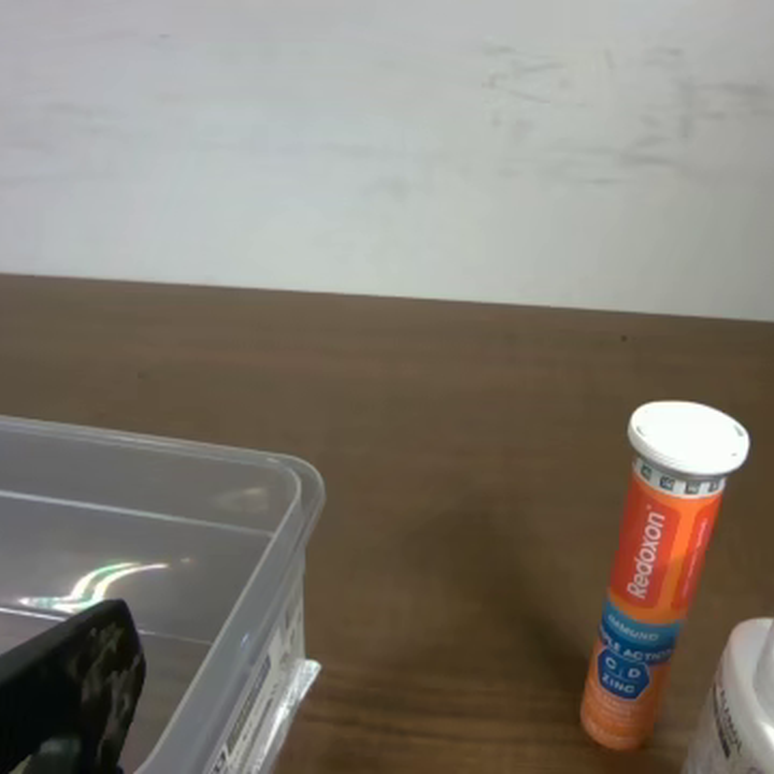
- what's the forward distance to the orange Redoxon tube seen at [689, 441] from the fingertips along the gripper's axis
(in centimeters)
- 10.1 centimeters
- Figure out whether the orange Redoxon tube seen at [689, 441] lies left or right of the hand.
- Right
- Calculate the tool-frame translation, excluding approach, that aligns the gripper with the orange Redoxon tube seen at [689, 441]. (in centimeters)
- Right 6.0 centimeters and down 2.5 centimeters
